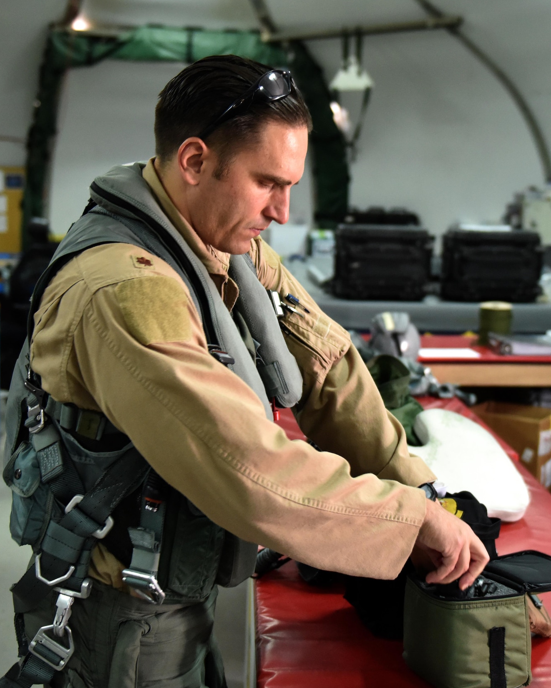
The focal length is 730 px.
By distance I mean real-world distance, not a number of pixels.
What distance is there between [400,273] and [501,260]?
59 cm

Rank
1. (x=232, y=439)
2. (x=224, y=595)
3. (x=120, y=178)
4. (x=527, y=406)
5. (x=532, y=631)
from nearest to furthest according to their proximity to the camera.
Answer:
(x=232, y=439) → (x=120, y=178) → (x=532, y=631) → (x=224, y=595) → (x=527, y=406)

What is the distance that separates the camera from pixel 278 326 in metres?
1.33

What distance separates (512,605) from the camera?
1175mm

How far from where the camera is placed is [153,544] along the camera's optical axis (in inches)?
42.8

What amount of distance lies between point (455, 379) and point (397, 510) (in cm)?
254

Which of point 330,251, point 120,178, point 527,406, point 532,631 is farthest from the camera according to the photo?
point 330,251

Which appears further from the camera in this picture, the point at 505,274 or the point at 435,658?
the point at 505,274

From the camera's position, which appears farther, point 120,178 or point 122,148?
point 122,148

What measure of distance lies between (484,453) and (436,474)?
22cm

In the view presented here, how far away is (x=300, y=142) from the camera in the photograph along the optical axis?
113 centimetres

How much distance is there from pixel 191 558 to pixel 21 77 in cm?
735

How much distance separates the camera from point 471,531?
116 cm

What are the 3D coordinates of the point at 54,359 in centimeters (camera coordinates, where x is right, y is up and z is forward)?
(-31, -2, 102)

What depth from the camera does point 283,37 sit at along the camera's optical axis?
7230 millimetres

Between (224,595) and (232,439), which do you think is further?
(224,595)

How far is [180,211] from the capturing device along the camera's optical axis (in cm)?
115

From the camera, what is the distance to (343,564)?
40.4 inches

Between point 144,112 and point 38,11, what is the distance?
138 cm

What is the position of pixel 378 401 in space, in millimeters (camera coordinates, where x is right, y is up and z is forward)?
(206, -114, 1456)

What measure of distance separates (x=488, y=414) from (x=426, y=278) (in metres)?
1.01

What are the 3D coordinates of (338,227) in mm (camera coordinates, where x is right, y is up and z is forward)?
(368, 675, 4208)

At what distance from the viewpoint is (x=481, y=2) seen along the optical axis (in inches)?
242
